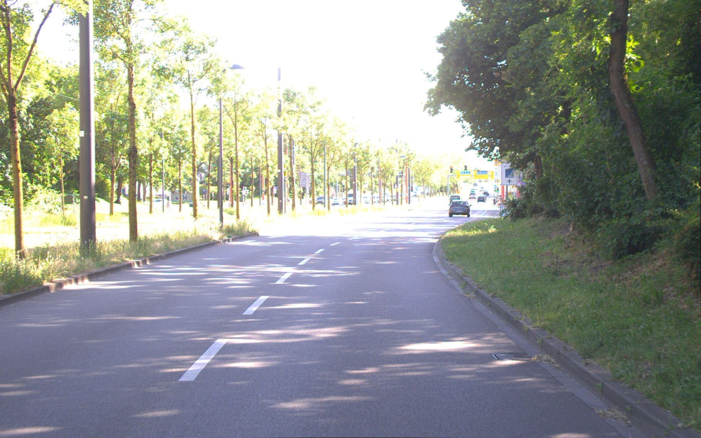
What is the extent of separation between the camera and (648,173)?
64.6 feet

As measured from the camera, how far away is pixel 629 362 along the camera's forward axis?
34.1ft

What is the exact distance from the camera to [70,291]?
19.6 metres

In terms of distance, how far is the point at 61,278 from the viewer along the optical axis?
1992cm

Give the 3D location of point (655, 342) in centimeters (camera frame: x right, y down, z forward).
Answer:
(272, 113, 1106)

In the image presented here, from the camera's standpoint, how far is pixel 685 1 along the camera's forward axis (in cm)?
2495

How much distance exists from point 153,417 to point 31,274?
1032 centimetres

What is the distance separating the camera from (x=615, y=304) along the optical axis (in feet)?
46.8

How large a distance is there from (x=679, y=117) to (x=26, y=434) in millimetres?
14716

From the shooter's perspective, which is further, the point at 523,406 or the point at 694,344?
the point at 694,344

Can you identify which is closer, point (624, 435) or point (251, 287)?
point (624, 435)

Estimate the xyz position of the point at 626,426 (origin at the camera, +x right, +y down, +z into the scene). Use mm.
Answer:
(1922, 1457, 8637)

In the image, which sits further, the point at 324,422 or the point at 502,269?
the point at 502,269

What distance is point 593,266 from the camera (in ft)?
66.5

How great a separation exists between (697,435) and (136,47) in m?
27.6

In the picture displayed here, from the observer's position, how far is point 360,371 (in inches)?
441

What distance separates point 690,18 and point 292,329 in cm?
1300

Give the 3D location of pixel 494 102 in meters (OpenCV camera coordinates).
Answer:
(4.74, -3.62, 40.66)

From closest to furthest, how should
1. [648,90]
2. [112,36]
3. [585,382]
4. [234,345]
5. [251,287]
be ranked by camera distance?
[585,382] → [234,345] → [648,90] → [251,287] → [112,36]

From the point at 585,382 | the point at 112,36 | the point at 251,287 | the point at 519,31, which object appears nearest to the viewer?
the point at 585,382

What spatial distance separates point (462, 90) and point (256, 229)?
10.3 meters

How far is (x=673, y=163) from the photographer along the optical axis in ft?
61.1

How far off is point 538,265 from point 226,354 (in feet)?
35.7
